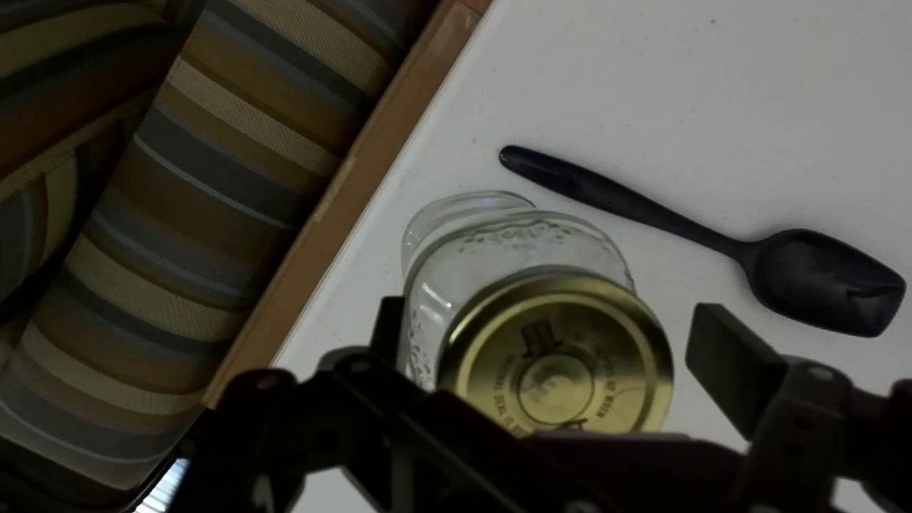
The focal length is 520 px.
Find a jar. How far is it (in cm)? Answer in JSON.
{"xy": [533, 335], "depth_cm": 13.9}
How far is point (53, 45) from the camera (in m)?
0.349
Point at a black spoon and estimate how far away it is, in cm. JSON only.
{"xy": [821, 283], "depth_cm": 30.9}
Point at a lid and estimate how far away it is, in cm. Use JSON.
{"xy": [556, 360], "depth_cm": 14.0}
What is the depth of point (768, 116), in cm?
30.9
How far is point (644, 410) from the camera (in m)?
0.145
